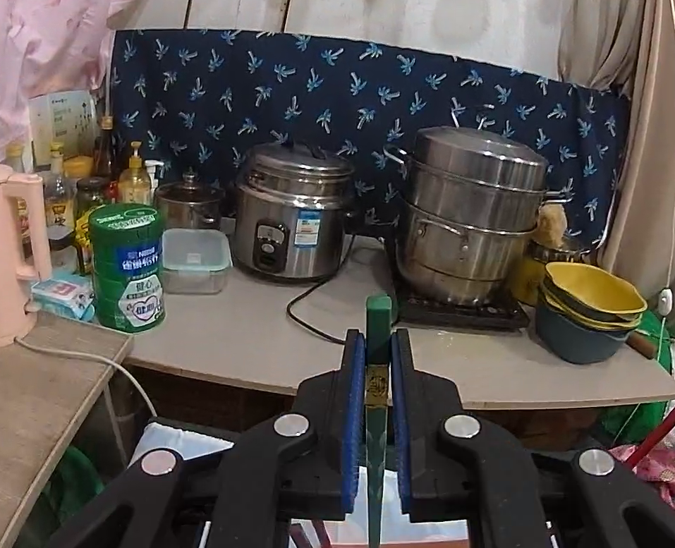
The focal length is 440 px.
Please identify which of the spot at pixel (50, 362) and the spot at pixel (213, 295) is nearest the camera.
The spot at pixel (50, 362).
What is the depth value of the spot at pixel (621, 77)?
93.5cm.
Give me the range from the camera to the spot at pixel (396, 8).
99.8cm.
Say the depth of the spot at pixel (591, 42).
93.0cm.
Is the spot at pixel (555, 73) at a shallower depth than the spot at pixel (221, 465)? Return a boolean.
False
Kindly provide the distance between the spot at pixel (213, 295) and the spot at pixel (621, 77).
119.3cm.
Now find how far the spot at pixel (555, 73) is from the spot at pixel (221, 465).
133.9cm.
The spot at pixel (396, 8) from the spot at pixel (50, 362), distance?
112.3cm.
